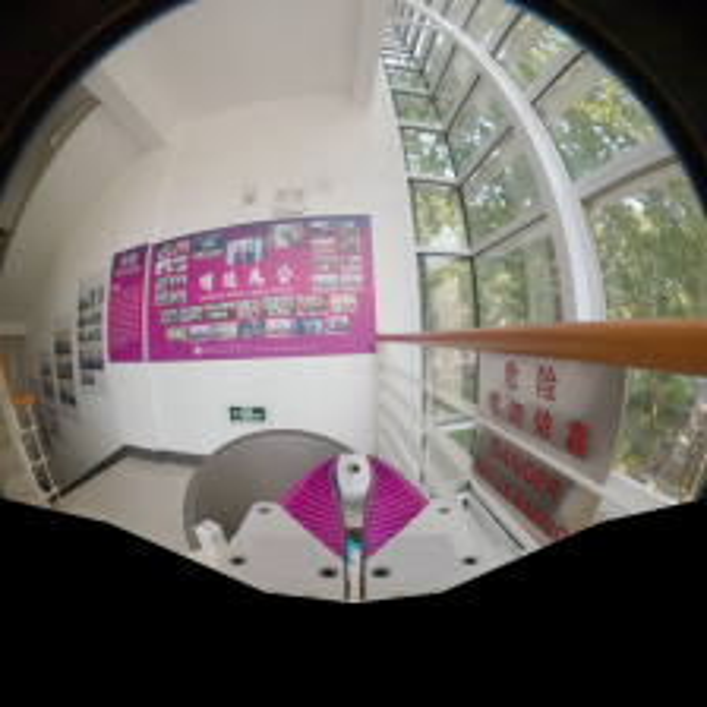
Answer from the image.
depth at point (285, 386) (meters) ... 2.26
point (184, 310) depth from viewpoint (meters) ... 2.14
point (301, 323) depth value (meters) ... 2.21
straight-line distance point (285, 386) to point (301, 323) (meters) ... 0.54
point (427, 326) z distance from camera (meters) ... 2.41
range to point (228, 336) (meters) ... 2.19
